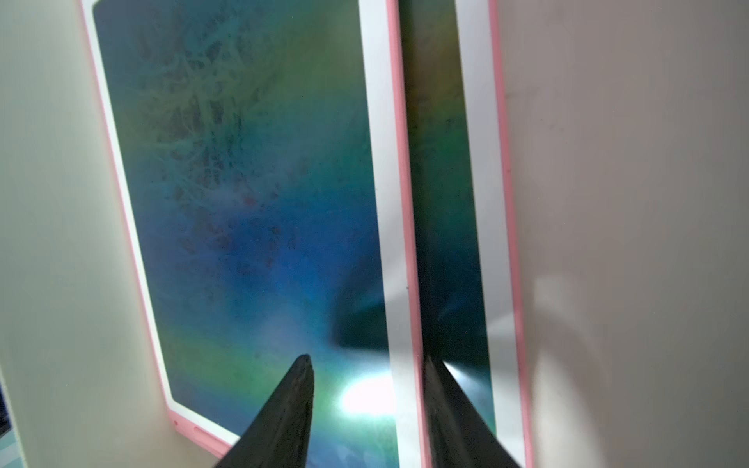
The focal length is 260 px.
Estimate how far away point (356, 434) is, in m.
0.115
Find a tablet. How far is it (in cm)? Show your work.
Location: (466, 242)
Edge pixels: (416, 237), (514, 229)
Apparent span = sqrt((514 - 416)^2 + (237 - 229)^2) = 98 px
Actual span: about 3.0 cm
Depth = focal length * actual span / apparent span = 260 * 3.0 / 98 = 8.0 cm
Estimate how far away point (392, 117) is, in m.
0.085
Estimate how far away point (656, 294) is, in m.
0.073
